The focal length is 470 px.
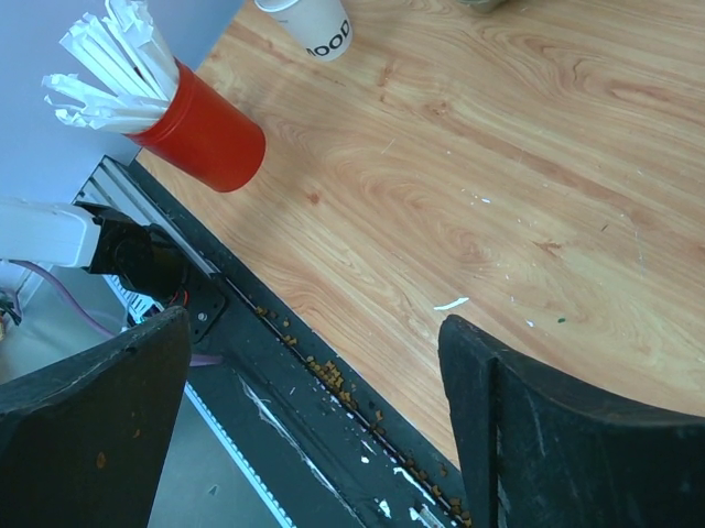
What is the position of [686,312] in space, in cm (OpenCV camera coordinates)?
(25.6, 3.7, 37.0)

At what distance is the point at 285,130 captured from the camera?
0.609m

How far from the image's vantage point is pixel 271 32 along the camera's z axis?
0.674 metres

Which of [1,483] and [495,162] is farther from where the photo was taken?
[495,162]

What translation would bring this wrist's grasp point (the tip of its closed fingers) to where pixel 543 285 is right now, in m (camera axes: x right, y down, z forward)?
(0.179, 0.002, 0.271)

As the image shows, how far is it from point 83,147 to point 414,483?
702mm

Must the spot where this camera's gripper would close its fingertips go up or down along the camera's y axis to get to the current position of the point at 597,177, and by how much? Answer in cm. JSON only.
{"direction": "up", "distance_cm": 9.4}

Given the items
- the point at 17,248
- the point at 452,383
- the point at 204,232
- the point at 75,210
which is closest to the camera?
the point at 452,383

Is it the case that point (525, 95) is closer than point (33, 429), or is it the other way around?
point (33, 429)

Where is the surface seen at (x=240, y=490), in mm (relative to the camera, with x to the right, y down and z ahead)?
(-118, 238, 491)

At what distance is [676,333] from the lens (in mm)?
369

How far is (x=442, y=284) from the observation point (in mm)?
461

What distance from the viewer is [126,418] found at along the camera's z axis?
0.329 ft

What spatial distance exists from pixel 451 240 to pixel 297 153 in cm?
23.4

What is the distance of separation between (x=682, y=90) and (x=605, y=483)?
0.470 meters

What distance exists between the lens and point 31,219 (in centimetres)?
42.5

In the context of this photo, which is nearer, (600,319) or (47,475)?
(47,475)

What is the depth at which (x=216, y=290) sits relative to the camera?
57.5 cm

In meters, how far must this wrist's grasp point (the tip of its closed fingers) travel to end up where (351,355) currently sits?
0.341

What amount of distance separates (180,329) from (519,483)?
97 millimetres

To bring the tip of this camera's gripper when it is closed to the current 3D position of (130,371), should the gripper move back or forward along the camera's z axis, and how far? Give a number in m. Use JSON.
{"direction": "back", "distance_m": 0.046}

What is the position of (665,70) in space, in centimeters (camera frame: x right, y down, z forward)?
(27.6, -17.1, 42.5)

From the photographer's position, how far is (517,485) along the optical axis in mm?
85

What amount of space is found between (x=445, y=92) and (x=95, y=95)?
0.368m

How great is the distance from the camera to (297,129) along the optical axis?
0.599 metres

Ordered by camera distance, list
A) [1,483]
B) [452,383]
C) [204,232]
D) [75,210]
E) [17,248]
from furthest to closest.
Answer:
[204,232]
[75,210]
[17,248]
[452,383]
[1,483]

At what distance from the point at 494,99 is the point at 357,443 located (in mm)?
372
